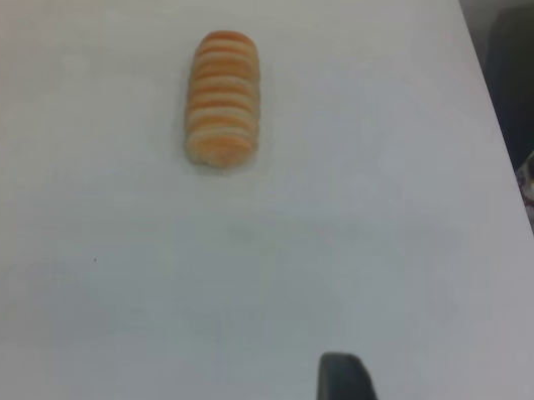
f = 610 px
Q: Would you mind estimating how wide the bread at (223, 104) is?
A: about 6.2cm
